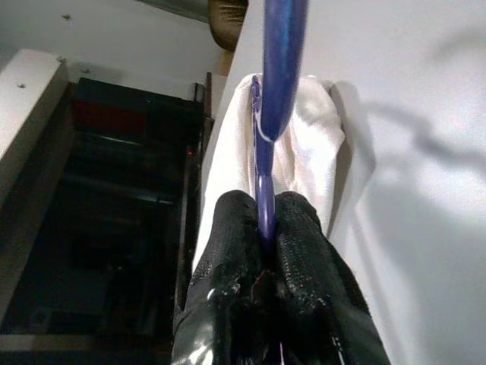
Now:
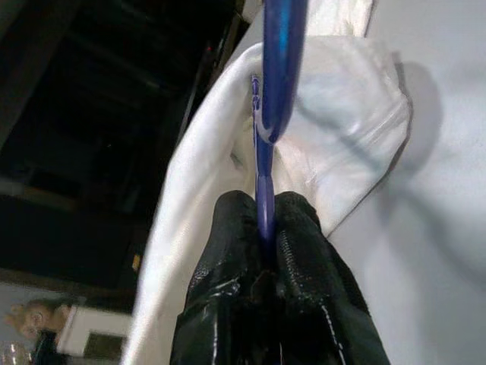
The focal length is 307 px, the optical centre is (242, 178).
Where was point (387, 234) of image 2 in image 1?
hidden
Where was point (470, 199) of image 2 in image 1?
[385, 224]
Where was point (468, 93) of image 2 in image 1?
[358, 134]
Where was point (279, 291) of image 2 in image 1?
on the gripper
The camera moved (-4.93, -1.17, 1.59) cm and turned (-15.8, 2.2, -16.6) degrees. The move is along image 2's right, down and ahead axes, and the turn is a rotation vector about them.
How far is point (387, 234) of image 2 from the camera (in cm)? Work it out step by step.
In image 1: hidden, so can't triangulate
Depth ≈ 19.1 cm
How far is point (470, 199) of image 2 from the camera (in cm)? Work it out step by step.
In image 1: (385, 224)
Lens distortion: small
With the camera's turn undone = (385, 224) rotated by (15.8, -2.2, 16.6) degrees = (362, 176)
Disparity in x = 362 - 470 = -108 px
Pixels from centre = 362 - 242 = 120 px
Depth = (focal length * move right - pixels from centre * move ahead) / disparity = (307 * (-4.93) - 120 * 1.59) / (-108) = (-1513.51 - 190.8) / (-108) = -1704.31 / (-108) = 15.8 cm
